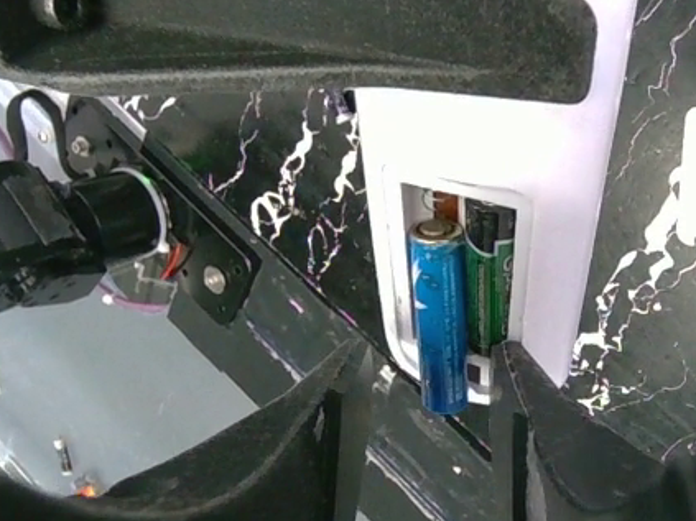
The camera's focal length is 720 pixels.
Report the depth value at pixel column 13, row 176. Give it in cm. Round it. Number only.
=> 45
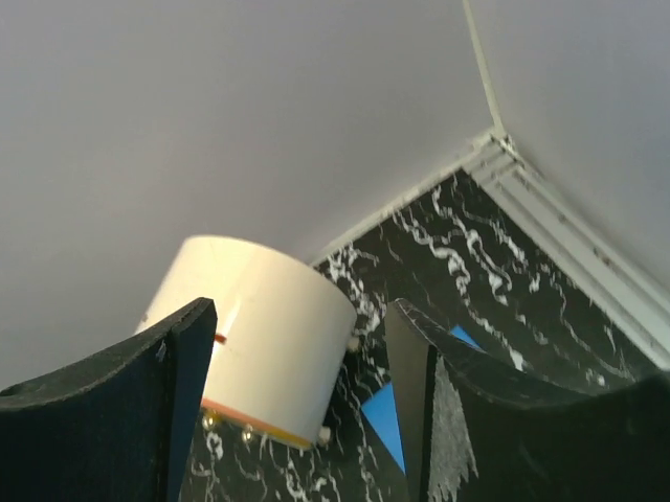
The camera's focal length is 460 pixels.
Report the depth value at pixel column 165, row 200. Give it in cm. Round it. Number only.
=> 61
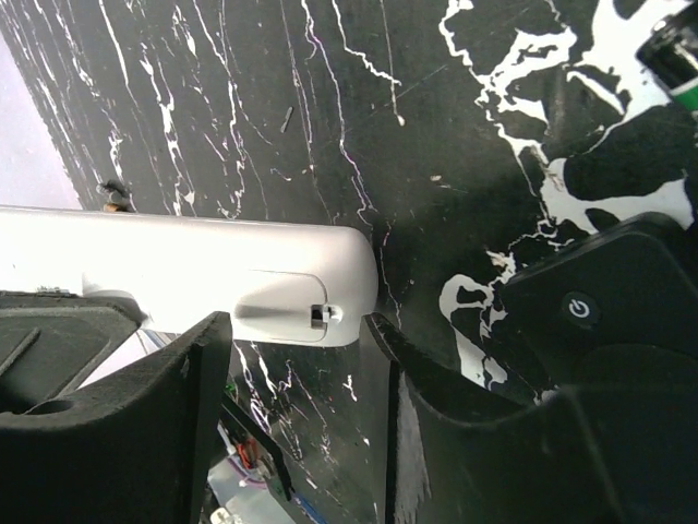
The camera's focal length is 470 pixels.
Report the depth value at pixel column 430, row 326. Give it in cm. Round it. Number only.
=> 16
